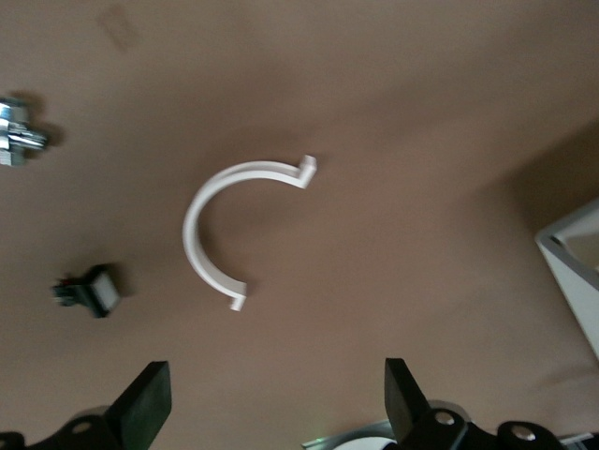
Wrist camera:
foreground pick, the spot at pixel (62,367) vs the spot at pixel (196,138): The spot at pixel (196,138)
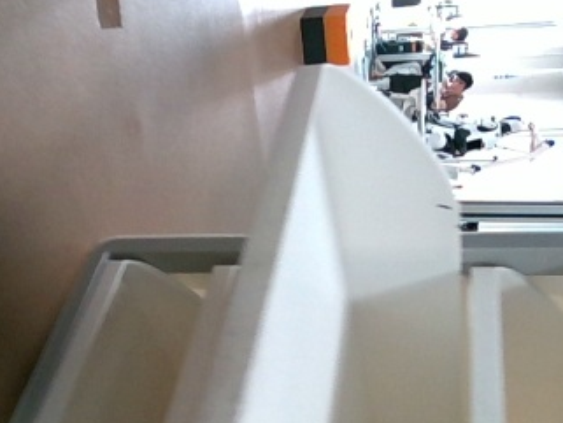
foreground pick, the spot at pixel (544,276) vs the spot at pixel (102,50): The spot at pixel (544,276)
